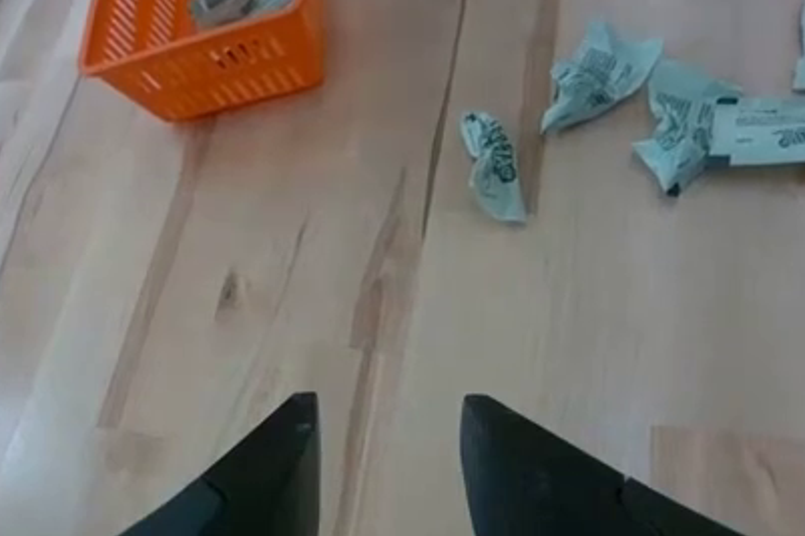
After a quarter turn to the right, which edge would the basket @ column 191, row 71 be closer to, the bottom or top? Top.
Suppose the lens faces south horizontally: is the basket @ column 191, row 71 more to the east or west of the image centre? East.
